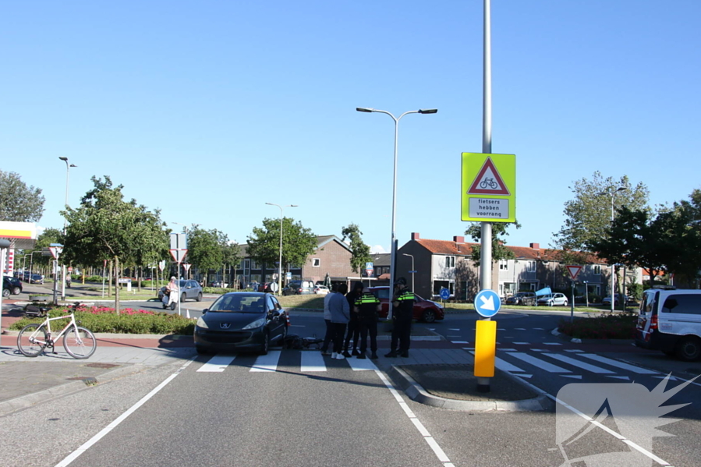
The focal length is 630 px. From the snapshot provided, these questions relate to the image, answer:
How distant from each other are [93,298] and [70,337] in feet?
97.8

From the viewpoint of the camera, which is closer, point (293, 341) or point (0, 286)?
point (0, 286)

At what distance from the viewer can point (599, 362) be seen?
48.7 feet

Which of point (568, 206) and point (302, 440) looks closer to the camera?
point (302, 440)

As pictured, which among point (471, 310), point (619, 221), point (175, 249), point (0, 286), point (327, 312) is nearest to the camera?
point (0, 286)

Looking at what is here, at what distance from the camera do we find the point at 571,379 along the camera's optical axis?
12.0m

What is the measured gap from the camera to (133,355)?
13.8 meters

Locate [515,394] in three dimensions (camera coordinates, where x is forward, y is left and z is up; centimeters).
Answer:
(931, -243, -239)

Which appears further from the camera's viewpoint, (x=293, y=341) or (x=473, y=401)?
(x=293, y=341)

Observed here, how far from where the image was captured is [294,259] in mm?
72135

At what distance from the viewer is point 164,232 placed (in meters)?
23.2

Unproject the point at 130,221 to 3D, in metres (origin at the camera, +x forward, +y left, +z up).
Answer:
(21.43, 7.55, 0.43)

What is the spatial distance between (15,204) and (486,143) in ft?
224

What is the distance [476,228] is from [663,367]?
5379 cm

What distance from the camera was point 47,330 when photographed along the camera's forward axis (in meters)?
13.0

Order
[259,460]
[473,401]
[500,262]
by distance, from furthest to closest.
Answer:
[500,262] → [473,401] → [259,460]

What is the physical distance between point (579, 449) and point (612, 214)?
45.0m

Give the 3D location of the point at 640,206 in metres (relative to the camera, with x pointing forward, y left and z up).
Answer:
(58.18, -26.49, 2.48)

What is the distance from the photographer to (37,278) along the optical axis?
76124mm

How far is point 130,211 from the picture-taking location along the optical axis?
851 inches

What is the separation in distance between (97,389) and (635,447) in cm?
764

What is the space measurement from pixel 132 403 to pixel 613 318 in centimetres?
2192

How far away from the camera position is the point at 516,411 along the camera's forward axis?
8.69m
